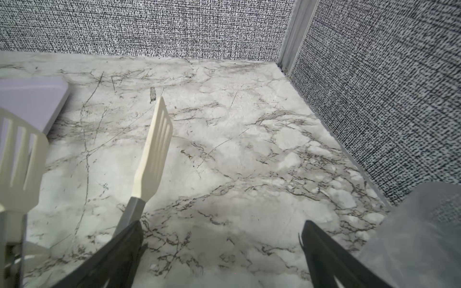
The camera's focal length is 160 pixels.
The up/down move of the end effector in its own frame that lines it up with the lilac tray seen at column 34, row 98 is 0.031 m up.
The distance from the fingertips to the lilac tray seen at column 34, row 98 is 0.341 m.
